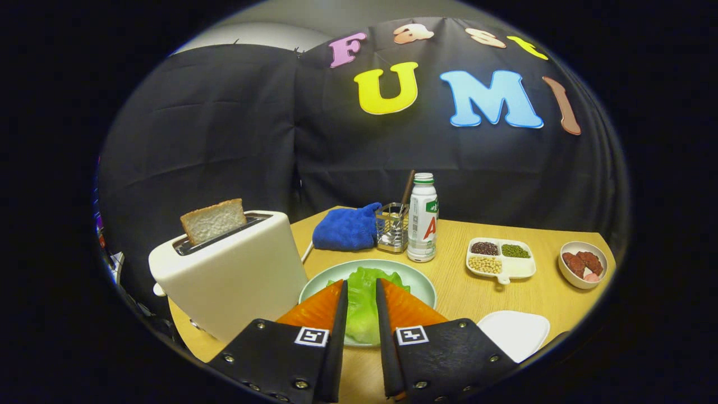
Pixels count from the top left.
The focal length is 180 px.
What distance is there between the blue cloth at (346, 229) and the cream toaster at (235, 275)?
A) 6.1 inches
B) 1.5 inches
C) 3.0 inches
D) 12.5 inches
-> D
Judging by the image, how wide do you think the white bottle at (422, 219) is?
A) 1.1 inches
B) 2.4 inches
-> B
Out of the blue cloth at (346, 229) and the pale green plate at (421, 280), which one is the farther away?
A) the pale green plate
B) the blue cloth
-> B
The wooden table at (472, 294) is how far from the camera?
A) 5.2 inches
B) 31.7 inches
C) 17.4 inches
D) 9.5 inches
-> D
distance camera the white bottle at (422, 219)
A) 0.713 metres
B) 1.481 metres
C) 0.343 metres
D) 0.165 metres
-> C
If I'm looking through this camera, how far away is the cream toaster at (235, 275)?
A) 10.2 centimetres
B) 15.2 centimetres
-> B
